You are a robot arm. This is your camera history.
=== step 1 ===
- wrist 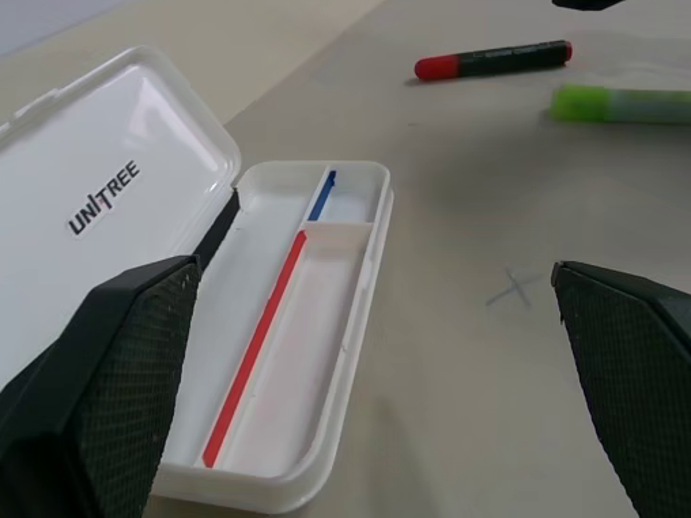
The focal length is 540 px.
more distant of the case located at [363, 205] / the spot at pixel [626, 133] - the spot at pixel [626, 133]
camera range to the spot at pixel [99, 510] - 6.3 cm
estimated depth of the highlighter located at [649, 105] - 33.9 cm
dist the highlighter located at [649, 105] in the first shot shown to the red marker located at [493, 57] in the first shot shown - 13.2 cm
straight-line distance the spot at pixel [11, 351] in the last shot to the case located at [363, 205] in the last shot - 17.6 cm
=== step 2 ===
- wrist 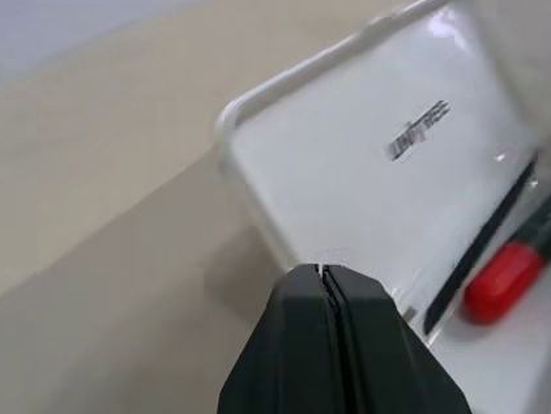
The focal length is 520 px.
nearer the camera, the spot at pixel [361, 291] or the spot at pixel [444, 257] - the spot at pixel [361, 291]
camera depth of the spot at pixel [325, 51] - 19.6 cm
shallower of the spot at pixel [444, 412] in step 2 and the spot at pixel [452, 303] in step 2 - the spot at pixel [444, 412] in step 2
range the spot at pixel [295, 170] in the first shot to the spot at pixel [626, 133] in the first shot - 21.4 cm
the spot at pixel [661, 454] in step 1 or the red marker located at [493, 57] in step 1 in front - the spot at pixel [661, 454] in step 1
